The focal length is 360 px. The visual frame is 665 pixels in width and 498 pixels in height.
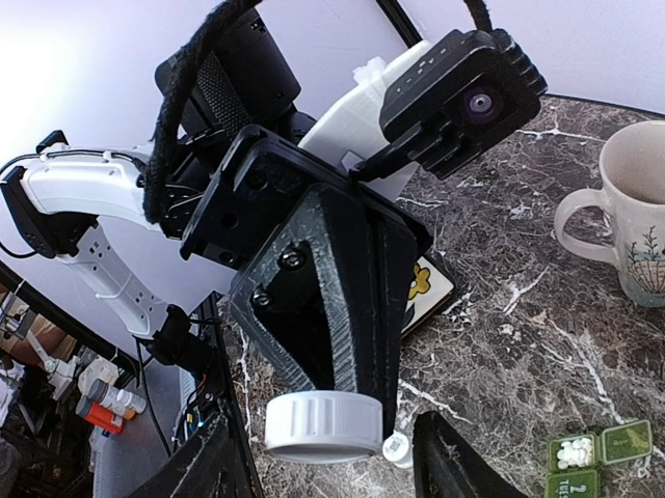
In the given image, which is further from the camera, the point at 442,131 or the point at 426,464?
the point at 442,131

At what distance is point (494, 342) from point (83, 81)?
765 millimetres

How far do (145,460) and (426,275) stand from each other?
22.94 inches

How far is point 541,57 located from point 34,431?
3786mm

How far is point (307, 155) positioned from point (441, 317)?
0.298m

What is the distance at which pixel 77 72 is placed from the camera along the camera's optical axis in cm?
50.0

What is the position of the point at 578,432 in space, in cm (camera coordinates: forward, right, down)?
(20.9, 20.5, 14.6)

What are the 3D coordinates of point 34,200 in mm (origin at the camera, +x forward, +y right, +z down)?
(272, -286, -49)

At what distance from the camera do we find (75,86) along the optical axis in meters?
0.509

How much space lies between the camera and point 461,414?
28.8 centimetres

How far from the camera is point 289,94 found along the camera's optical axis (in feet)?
0.601

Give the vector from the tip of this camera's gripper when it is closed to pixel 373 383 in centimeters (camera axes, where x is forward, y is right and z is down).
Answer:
(-0.3, 1.3, -1.6)

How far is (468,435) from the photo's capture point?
0.271m

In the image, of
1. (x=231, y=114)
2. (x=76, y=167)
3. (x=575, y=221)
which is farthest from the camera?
(x=575, y=221)

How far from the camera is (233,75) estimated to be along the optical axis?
0.533ft

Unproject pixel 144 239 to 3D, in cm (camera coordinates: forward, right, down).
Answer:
(68.0, -37.0, -2.2)

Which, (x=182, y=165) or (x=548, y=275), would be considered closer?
(x=182, y=165)

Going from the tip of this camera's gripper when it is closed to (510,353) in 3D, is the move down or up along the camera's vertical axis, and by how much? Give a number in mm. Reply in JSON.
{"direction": "down", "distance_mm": 46}

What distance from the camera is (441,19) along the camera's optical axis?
1.949 ft

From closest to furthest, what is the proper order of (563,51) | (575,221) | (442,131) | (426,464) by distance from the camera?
(426,464), (442,131), (575,221), (563,51)

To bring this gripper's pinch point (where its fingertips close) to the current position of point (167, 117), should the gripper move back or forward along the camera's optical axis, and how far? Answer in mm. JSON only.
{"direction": "back", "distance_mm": 17}

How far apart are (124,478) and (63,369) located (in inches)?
31.49

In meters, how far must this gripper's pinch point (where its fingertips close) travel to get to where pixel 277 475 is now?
0.348

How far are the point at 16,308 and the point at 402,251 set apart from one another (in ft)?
3.398

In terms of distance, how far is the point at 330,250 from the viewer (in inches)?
4.19

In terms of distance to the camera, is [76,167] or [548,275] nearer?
[76,167]

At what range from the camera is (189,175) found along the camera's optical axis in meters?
0.225
